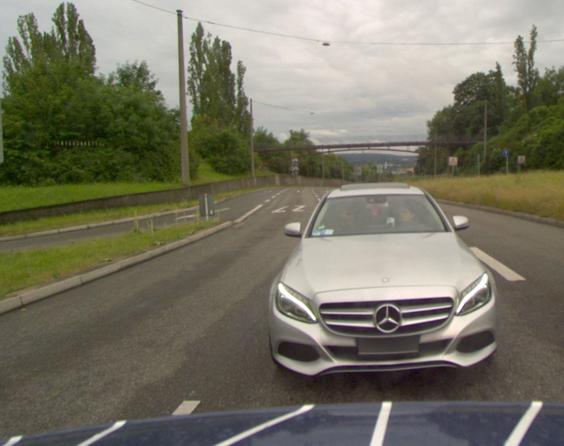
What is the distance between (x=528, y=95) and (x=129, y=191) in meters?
63.7

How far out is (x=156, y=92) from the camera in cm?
3592

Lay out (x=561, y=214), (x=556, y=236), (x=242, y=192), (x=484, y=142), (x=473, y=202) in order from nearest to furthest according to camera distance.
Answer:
(x=556, y=236), (x=561, y=214), (x=473, y=202), (x=242, y=192), (x=484, y=142)

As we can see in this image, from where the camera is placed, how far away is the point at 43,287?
7992mm

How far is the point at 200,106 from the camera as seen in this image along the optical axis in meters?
70.9

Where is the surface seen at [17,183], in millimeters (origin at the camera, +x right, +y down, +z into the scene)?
(-15034, -2588, 30914)

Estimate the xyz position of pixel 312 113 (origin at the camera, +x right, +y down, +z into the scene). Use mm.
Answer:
(4518, -14741, 59501)

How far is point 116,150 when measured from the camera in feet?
106

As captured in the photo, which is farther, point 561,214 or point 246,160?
point 246,160

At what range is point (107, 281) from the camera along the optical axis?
28.5 ft

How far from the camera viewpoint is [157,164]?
33.4 metres

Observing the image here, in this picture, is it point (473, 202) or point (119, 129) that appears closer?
point (473, 202)

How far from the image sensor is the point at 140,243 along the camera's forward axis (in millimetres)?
12528

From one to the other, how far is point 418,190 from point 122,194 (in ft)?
58.3

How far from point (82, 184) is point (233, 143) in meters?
23.0

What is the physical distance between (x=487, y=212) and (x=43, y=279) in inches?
573

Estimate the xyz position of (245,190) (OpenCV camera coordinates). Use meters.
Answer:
(-3.03, -3.30, 45.03)

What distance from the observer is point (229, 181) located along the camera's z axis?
43863 millimetres

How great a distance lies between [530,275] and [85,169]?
29278mm

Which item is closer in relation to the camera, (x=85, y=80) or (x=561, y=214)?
(x=561, y=214)

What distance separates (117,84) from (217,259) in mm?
35061

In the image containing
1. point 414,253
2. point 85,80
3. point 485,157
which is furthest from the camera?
point 485,157

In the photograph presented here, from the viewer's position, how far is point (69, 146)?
32.6 m
